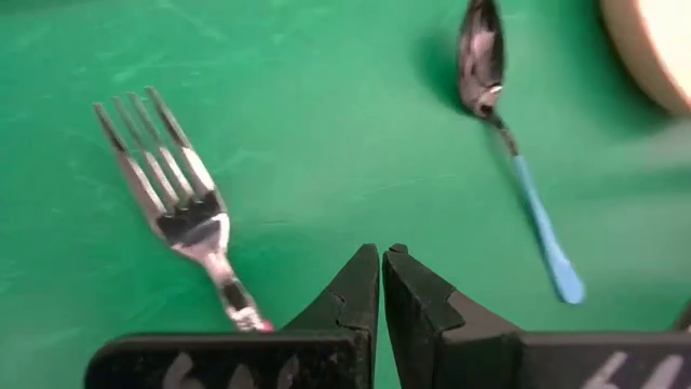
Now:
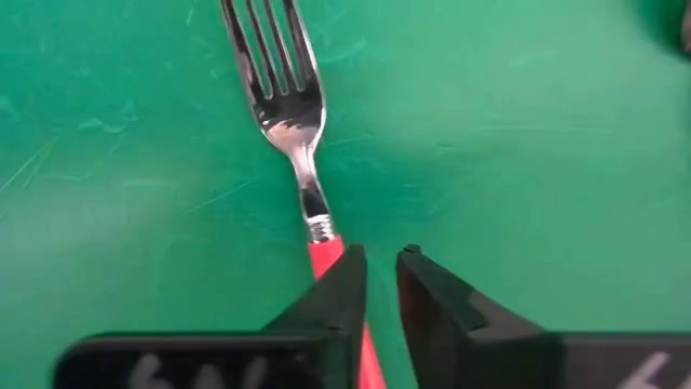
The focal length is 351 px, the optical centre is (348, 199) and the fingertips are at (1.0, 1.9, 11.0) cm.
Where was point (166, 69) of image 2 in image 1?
[53, 215]
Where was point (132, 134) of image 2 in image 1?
[21, 287]
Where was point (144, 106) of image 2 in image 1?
[32, 258]
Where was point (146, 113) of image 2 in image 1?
[35, 264]
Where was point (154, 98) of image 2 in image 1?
[45, 246]
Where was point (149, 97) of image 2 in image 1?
[38, 247]
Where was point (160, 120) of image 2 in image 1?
[54, 266]
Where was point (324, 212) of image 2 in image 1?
[248, 303]
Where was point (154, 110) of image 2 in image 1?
[46, 258]
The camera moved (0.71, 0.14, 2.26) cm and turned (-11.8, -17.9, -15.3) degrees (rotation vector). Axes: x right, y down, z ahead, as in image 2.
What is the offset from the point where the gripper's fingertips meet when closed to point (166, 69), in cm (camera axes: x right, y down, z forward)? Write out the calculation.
In image 1: (53, 215)
Lens distortion: small
With the camera's turn undone = (53, 215) rotated by (11.8, 17.9, 15.3) degrees = (213, 92)
Disparity in x = 213 − 166 = 47 px
Pixels from centre = 213 − 348 = -135 px
Depth = (focal length × move right − pixels from centre × move ahead) / disparity = (351 × 0.71 − (-135) × 2.26) / 47 = (249.21 − (-305.1)) / 47 = 554.31 / 47 = 11.8 cm
Right of the camera = (x − centre x) × depth / focal length = (166 − 348) × 11.8 / 351 = -6.1 cm
Down from the camera = (y − centre y) × depth / focal length = (69 − 199) × 11.8 / 351 = -4.4 cm
Offset = (right, down, depth) − fingertips = (-6.1, -4.4, 11.8) − (1.0, 1.9, 11.0) = (-7.1, -6.3, 0.8) cm
Would the fingertips close on that exact spot? no
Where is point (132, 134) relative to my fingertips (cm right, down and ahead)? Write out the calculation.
In image 1: (21, 287)
Lens distortion: small
With the camera's turn undone = (21, 287) rotated by (11.8, 17.9, 15.3) degrees = (184, 145)
Disparity in x = 184 − 132 = 52 px
Pixels from centre = 184 − 348 = -164 px
Depth = (focal length × move right − pixels from centre × move ahead) / disparity = (351 × 0.71 − (-164) × 2.26) / 52 = (249.21 − (-370.64)) / 52 = 619.85 / 52 = 11.9 cm
Right of the camera = (x − centre x) × depth / focal length = (132 − 348) × 11.9 / 351 = -7.3 cm
Down from the camera = (y − centre y) × depth / focal length = (134 − 199) × 11.9 / 351 = -2.2 cm
Offset = (right, down, depth) − fingertips = (-7.3, -2.2, 11.9) − (1.0, 1.9, 11.0) = (-8.3, -4.1, 0.9) cm
Would the fingertips close on that exact spot? no
